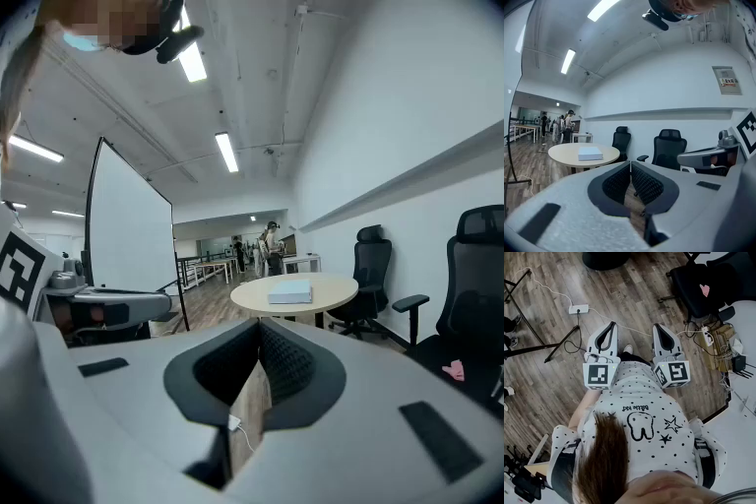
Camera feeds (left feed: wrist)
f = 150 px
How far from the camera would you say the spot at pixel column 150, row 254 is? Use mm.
Somewhere near 1112 millimeters.

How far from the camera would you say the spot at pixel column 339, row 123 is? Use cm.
Depth: 118.8 centimeters.

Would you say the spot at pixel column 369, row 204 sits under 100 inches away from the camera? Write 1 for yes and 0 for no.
1

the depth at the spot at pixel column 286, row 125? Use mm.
It's about 2027 millimeters away.

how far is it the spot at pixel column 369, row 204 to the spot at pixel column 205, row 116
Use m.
Straight line: 2.898 meters.

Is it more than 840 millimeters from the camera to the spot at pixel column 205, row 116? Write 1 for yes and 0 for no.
1

